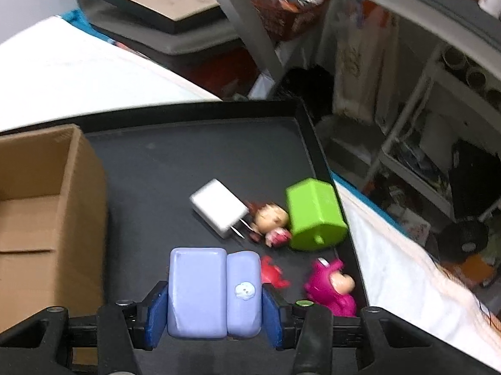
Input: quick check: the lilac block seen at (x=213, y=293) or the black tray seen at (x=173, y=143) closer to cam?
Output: The lilac block is the nearer one.
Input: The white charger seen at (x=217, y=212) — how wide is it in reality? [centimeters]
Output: Around 5.1 centimeters across.
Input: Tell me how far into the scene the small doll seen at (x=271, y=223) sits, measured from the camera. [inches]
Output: 10.8 inches from the camera.
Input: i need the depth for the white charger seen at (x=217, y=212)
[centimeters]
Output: I'd estimate 28.6 centimeters.
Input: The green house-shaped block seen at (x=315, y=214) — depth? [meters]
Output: The depth is 0.253 meters.
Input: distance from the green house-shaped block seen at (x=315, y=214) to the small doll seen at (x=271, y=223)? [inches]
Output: Around 1.6 inches.
